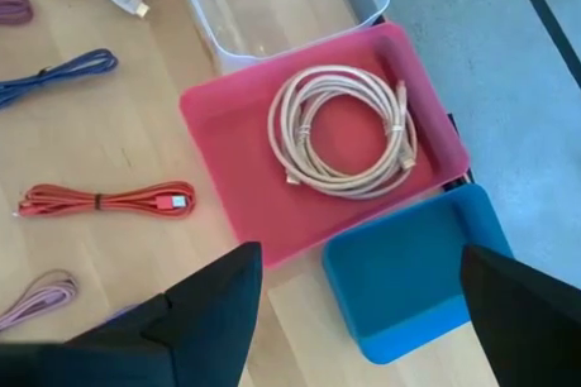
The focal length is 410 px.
Prompt: To center the blue bin at <412, 275> on the gripper's axis, what sideways and vertical motion is required? [millimetres] Tell me briefly.
Response: Translate 84 millimeters right and 198 millimeters down.

Prompt: What about the pink tray at <228, 104>, within 270 millimeters of the jaw tips? Yes or no?
Response: No

Prompt: What forward distance along the tool axis separates the fingertips from the blue bin at <412, 275>? [millimetres] Tell me briefly.
Response: About 306 millimeters.

